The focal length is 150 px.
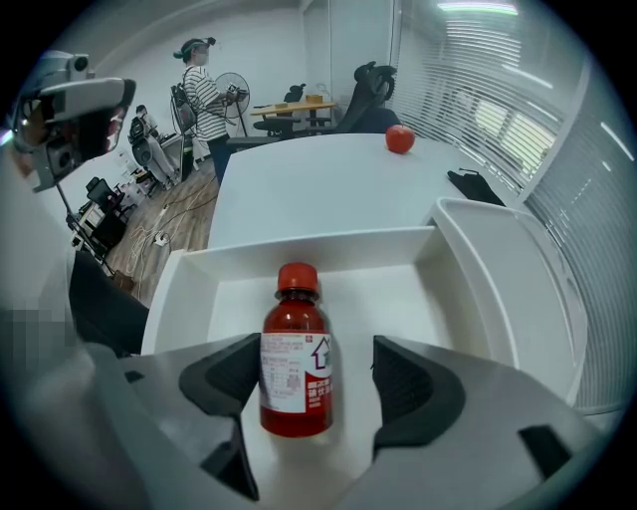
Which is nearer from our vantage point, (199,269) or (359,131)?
(199,269)

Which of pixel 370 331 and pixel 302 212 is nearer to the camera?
pixel 370 331

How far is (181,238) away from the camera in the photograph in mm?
1144

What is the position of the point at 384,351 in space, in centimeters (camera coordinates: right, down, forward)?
(3.6, 5.0, 7.0)

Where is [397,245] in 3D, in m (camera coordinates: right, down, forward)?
(0.062, -0.011, 0.110)

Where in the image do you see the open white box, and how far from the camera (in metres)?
(383,299), 0.118 metres

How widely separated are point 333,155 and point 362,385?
390 mm

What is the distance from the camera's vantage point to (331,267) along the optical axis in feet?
0.427

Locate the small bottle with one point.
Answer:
[296, 358]

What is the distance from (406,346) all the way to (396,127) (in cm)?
46.9

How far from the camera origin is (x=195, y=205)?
4.545 ft

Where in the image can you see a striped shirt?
(204, 86)

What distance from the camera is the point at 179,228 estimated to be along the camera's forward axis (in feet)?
4.002

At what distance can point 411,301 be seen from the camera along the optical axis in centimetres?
11.5

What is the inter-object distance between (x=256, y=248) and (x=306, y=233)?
0.077 metres

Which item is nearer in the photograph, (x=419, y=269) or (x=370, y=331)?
(x=370, y=331)

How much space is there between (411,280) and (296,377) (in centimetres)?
12.0

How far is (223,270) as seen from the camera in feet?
0.429

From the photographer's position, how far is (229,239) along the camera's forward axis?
0.175m

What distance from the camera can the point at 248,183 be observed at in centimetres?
24.5
